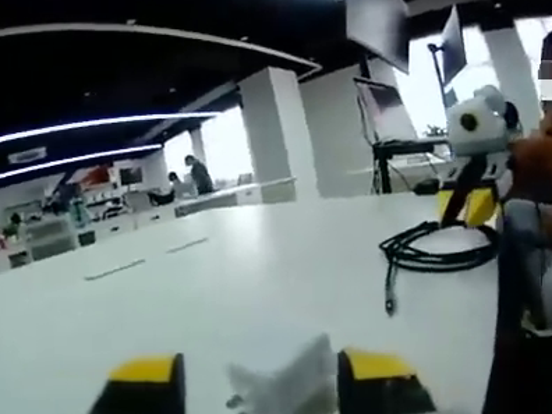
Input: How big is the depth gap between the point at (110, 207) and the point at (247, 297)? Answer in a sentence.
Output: Relative to the point at (247, 297), the point at (110, 207) is further back by 5.0 m.
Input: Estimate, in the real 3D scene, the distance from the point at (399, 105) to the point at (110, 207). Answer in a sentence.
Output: The actual distance between the point at (399, 105) and the point at (110, 207) is close to 5.8 m.
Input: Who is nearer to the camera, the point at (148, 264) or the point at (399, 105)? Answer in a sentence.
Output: Between the point at (148, 264) and the point at (399, 105), the one that comes first in depth is the point at (148, 264).
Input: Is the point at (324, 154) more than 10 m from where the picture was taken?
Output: no
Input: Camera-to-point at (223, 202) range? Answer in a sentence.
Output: The camera is separated from the point at (223, 202) by 3.3 m.
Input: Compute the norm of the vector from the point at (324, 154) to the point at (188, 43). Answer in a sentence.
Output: The Euclidean distance from the point at (324, 154) to the point at (188, 43) measures 3.2 m.
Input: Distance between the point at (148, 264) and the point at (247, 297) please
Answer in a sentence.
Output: A straight line from the point at (148, 264) to the point at (247, 297) would be 0.3 m long.
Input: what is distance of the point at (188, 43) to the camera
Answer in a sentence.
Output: From the lens, the point at (188, 43) is about 3.3 m away.
